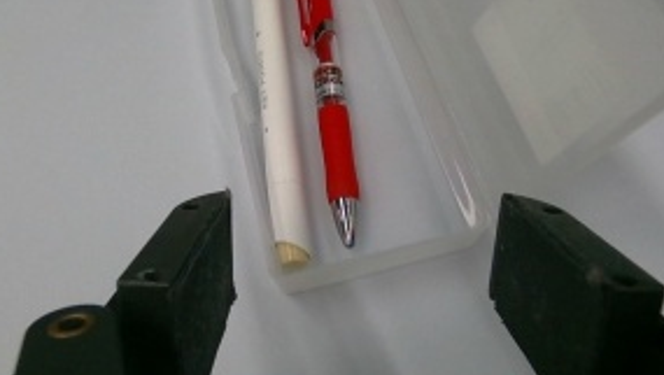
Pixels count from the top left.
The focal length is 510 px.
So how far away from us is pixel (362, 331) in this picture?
0.166 m
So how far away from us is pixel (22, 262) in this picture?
0.182 m
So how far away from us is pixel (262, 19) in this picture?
0.210 m
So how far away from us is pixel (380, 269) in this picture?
0.175 m
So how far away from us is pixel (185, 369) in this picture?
0.072 m
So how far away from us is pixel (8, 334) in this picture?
0.170 m
